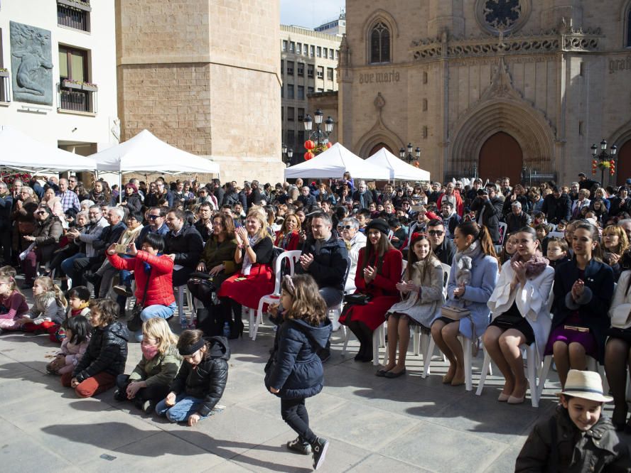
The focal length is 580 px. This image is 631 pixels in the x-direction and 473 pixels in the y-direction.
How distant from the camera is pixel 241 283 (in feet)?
21.8

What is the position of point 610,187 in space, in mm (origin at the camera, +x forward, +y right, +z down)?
(13791, 7107, -1189)

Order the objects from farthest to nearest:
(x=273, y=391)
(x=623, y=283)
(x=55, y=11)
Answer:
(x=55, y=11) → (x=623, y=283) → (x=273, y=391)

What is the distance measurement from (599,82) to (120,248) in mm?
28062

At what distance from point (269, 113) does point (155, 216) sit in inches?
545

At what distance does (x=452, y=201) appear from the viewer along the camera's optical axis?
10.1 meters

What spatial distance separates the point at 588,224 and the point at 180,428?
3594 millimetres

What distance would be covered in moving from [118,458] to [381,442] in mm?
1816

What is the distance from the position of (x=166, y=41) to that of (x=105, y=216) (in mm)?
11623

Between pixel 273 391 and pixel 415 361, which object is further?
pixel 415 361

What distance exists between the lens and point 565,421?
8.61ft

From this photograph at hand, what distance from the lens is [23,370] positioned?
5.71 m

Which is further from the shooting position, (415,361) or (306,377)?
(415,361)

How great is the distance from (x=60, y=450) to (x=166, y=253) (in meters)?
3.47

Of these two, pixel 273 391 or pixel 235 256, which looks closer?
pixel 273 391

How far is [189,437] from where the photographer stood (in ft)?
13.9

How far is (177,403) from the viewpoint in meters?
4.52

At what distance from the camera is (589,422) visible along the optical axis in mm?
2553

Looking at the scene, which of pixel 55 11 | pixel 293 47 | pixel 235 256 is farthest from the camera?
pixel 293 47

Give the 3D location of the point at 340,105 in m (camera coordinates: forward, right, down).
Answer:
(33.58, 1.43, -7.66)

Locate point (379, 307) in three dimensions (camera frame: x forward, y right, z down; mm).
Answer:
(5699, 631, 701)

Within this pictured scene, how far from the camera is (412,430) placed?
14.0 feet

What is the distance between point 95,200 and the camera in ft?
42.6
